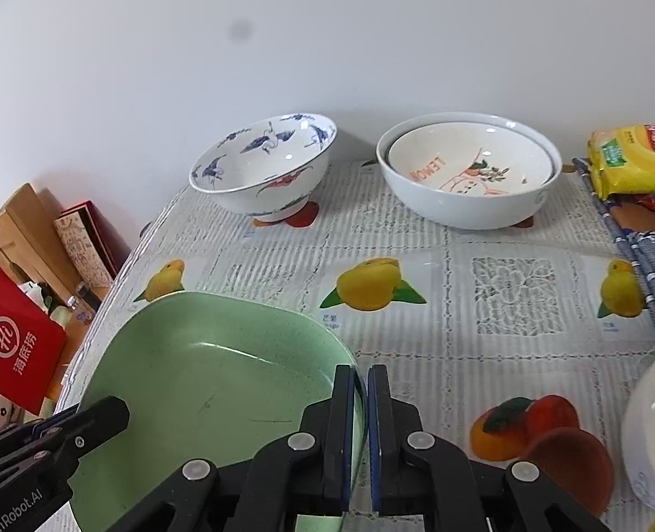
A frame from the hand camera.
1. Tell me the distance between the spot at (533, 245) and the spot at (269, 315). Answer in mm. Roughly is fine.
roughly 261 millimeters
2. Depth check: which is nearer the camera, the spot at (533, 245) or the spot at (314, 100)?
The spot at (533, 245) is in front.
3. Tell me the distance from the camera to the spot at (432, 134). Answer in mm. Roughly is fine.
Around 378 millimeters.
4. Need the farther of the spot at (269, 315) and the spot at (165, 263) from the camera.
Farther: the spot at (165, 263)
